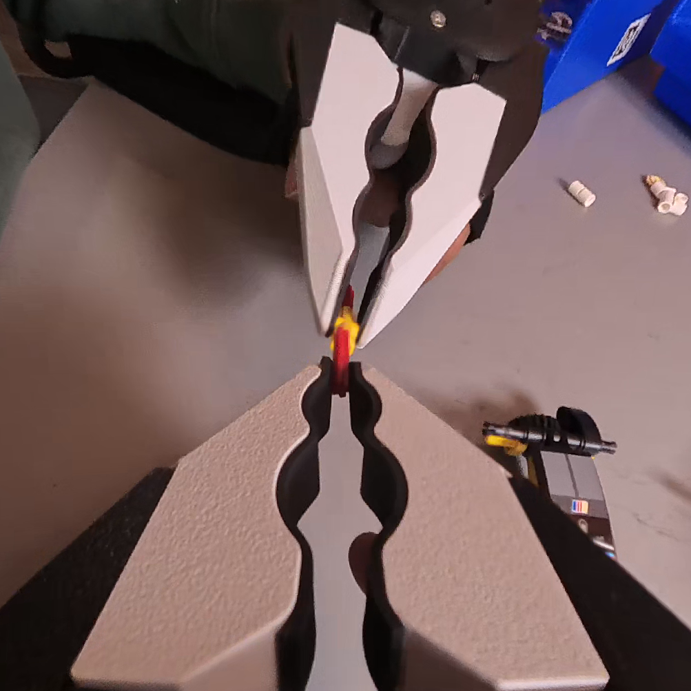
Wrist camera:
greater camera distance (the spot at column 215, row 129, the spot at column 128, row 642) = spot at column 215, row 129
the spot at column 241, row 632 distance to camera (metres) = 0.064
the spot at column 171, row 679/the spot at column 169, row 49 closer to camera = spot at column 171, row 679
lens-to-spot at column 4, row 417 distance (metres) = 0.202
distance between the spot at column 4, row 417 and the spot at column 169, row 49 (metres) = 0.241
